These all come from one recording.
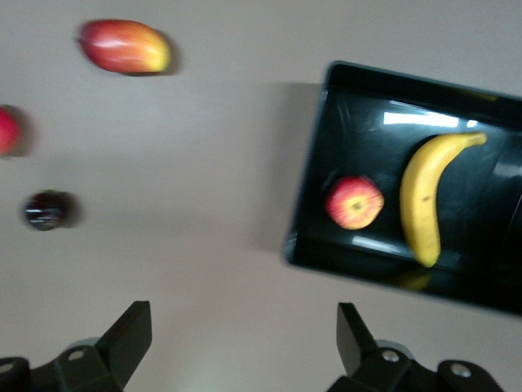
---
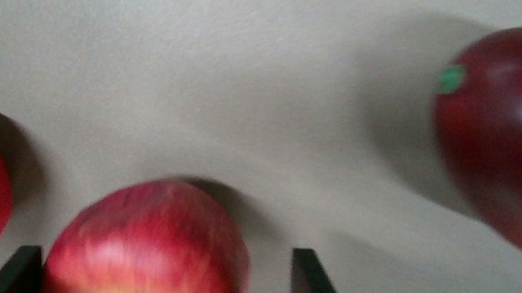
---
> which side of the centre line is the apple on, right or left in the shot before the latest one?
right
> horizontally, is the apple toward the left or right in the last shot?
left
